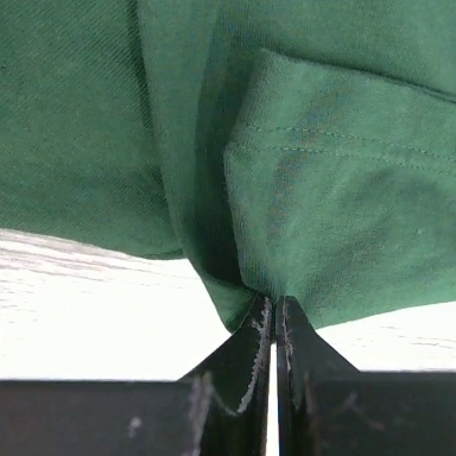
Fingertips to the green cloth at (361, 137), what's the distance (inches)? Reply in plain English.
Looks like 2.4 inches.
